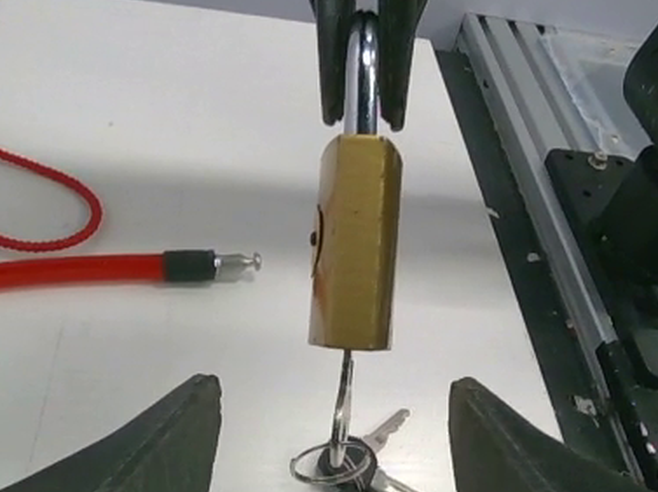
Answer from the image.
**If you measured the brass padlock near 362,164 with a tape, what would you get along its longest side, in centimeters? A rough figure will do. Just the number.**
4

**The brass padlock near 362,164 less wide than 2.7 centimetres? Return a boolean.**
True

